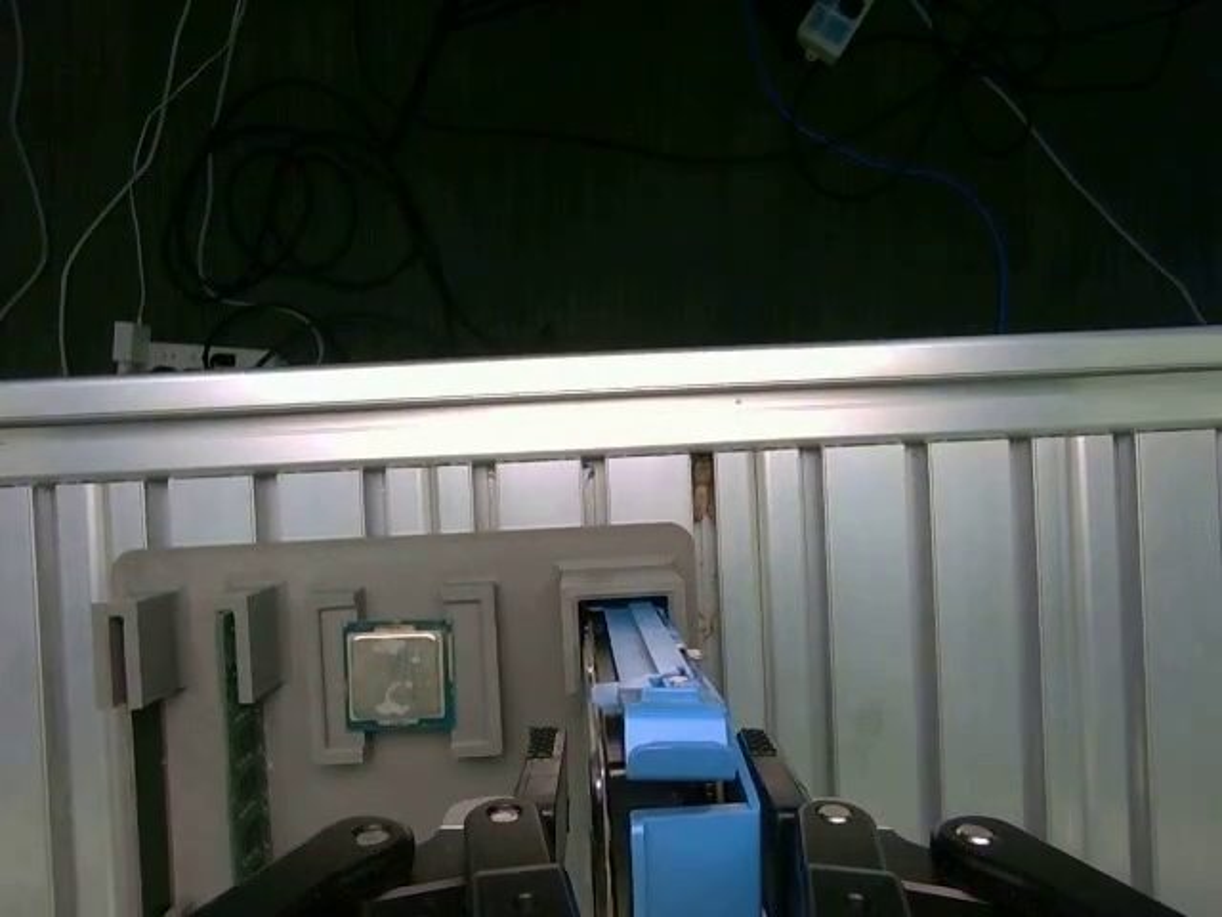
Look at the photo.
To fit around the processor chip, the fingers should spread thirty-six millimetres.
The straight-line distance between the disk at (659, 698) and the grey fixture tray at (289, 575) is one hundred seventy-six millimetres.
Of the disk and the processor chip, the one sitting further away is the processor chip.
